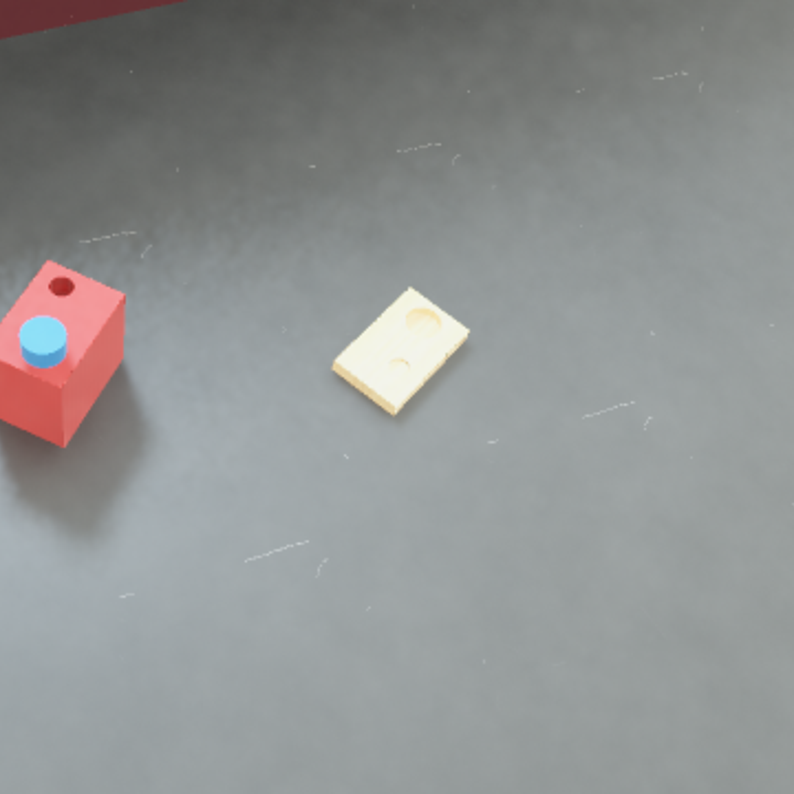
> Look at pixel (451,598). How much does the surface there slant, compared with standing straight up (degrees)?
90
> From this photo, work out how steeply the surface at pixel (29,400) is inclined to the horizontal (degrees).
90
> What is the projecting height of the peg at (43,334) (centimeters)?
1.5
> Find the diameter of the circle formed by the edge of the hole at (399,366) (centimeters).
1.5
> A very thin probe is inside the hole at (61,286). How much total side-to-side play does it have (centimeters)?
1.5
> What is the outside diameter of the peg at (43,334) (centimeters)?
2.7
